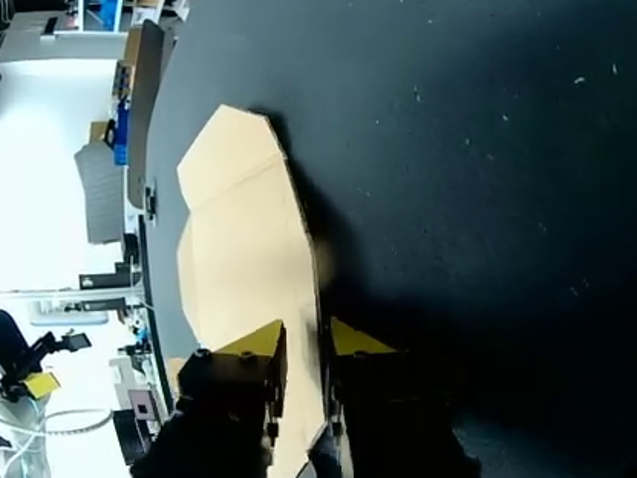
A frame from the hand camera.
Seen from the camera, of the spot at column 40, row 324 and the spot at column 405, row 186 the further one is the spot at column 40, row 324.
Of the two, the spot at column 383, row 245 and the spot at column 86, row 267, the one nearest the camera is the spot at column 383, row 245.
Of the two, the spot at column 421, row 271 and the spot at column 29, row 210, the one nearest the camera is the spot at column 421, row 271.
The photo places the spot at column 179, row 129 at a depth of 34.1 cm.
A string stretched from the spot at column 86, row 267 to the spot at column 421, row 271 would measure 336.9 cm.
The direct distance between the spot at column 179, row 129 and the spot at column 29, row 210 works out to 325.9 cm.
